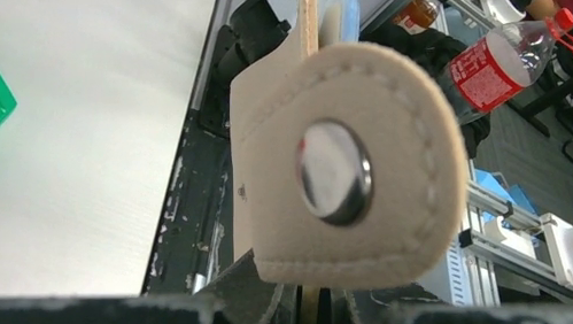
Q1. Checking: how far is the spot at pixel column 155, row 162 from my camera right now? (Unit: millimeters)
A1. ~578 mm

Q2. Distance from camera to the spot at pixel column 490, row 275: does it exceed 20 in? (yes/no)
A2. Yes

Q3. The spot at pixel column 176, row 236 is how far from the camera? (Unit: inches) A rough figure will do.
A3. ~22 in

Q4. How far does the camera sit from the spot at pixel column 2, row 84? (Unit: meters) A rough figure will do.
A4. ~0.47 m

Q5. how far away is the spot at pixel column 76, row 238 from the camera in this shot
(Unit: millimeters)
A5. ~489 mm

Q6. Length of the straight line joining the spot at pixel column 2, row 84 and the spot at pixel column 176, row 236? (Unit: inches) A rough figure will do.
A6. ~9 in

